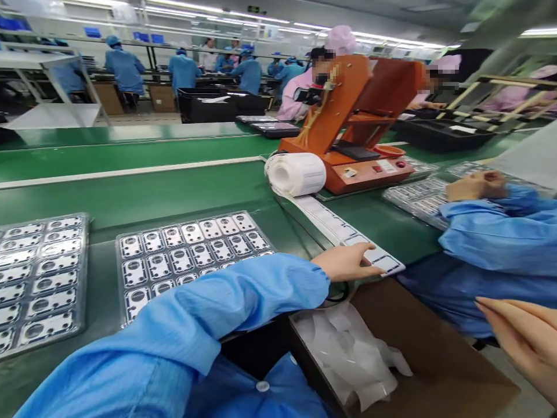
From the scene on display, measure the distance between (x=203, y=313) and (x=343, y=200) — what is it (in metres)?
0.597

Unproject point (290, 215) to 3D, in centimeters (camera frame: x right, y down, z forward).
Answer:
(2.9, 2.6, 55.7)

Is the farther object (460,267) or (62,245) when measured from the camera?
(460,267)

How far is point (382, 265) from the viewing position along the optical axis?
0.503 metres

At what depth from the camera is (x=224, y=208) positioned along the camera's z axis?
1.689 feet

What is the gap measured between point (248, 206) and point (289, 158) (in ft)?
0.705

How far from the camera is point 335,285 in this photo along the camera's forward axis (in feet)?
1.391

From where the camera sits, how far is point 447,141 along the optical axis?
1832 millimetres

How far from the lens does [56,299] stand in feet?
0.716

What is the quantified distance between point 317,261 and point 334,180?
38.4cm

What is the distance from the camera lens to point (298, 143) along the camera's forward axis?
2.310 feet

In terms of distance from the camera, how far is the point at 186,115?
71.22 inches

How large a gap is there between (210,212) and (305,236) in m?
0.268

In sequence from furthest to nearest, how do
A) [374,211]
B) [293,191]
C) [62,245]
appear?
[374,211] → [293,191] → [62,245]

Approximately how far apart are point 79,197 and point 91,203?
5.7 centimetres

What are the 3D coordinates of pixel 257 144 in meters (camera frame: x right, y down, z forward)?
(-0.125, -0.497, 1.082)

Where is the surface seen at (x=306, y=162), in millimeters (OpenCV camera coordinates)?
(71, -170, 549)

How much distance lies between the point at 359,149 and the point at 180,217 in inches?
26.32

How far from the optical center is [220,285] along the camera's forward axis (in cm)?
23.5

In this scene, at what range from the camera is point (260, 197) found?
0.605m

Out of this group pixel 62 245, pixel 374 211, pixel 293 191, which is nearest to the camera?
pixel 62 245

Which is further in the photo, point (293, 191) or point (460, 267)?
point (460, 267)

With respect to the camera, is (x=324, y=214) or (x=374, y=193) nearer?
(x=324, y=214)
